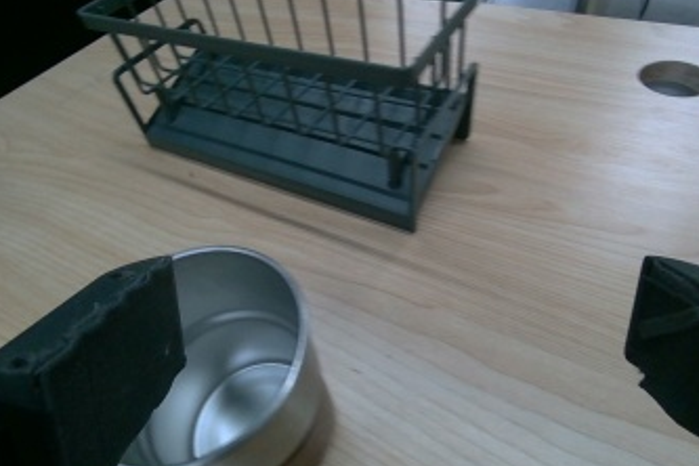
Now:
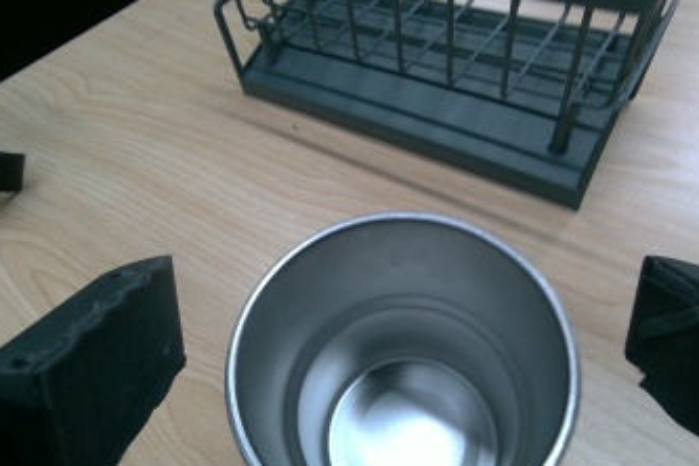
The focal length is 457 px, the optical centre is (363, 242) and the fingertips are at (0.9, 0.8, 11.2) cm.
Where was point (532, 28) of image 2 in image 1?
[377, 85]
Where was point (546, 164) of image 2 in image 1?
[386, 196]
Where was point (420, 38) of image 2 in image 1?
[285, 97]
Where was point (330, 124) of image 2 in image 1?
[221, 171]
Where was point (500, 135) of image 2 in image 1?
[352, 174]
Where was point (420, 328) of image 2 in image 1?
[267, 338]
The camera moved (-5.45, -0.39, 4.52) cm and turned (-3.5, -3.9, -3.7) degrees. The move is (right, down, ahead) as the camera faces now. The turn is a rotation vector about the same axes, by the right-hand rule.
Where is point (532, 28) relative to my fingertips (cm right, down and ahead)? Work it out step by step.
In image 1: (377, 85)
Lens distortion: small
Without the rotation = (377, 85) rotated by (3.5, 3.9, 3.7) degrees = (420, 54)
Shift in x = 420 - 532 = -112 px
Pixels from centre = 420 - 363 = 57 px
Depth = (focal length * move right - pixels from centre * move ahead) / shift = (457 * (-5.45) - 57 * 4.52) / (-112) = (-2490.65 - 257.64) / (-112) = -2748.29 / (-112) = 24.5 cm
Right of the camera = (x - centre x) * depth / focal length = (532 - 363) * 24.5 / 457 = 9.1 cm
Down from the camera = (y - centre y) * depth / focal length = (28 - 242) * 24.5 / 457 = -11.5 cm
From the fingertips = (right, down, depth) - fingertips = (9.1, -11.5, 24.5) - (0.9, 0.8, 11.2) = (8.2, -12.3, 13.3) cm
Between the fingers? no
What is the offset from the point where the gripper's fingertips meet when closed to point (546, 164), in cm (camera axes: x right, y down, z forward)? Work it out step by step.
In image 1: (386, 196)
Lens distortion: small
Without the rotation = (386, 196) rotated by (3.5, 3.9, 3.7) degrees = (422, 170)
Shift in x = 422 - 546 = -124 px
Pixels from centre = 422 - 363 = 59 px
Depth = (focal length * move right - pixels from centre * move ahead) / shift = (457 * (-5.45) - 59 * 4.52) / (-124) = (-2490.65 - 266.68) / (-124) = -2757.33 / (-124) = 22.2 cm
Right of the camera = (x - centre x) * depth / focal length = (546 - 363) * 22.2 / 457 = 8.9 cm
Down from the camera = (y - centre y) * depth / focal length = (164 - 242) * 22.2 / 457 = -3.8 cm
From the fingertips = (right, down, depth) - fingertips = (8.9, -3.8, 22.2) - (0.9, 0.8, 11.2) = (8.0, -4.6, 11.0) cm
Between the fingers? no
